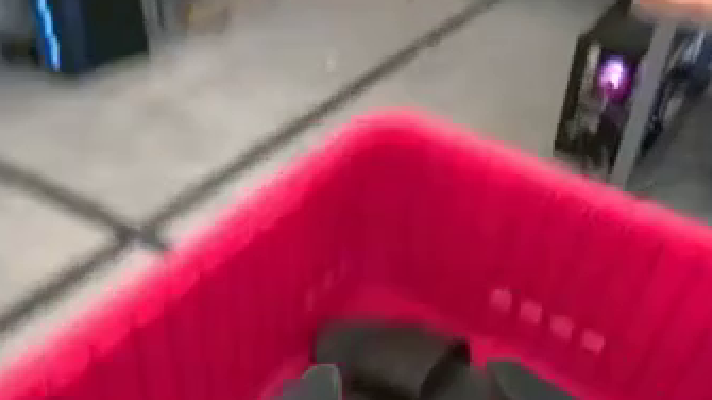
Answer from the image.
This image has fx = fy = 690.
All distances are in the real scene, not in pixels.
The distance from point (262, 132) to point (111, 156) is 0.56 m.
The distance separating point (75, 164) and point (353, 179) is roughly 2.07 m.
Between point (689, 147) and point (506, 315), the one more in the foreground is point (506, 315).
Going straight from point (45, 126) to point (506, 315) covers 2.45 m.
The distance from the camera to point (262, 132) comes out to 2.70 m.
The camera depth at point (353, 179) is 0.64 m.
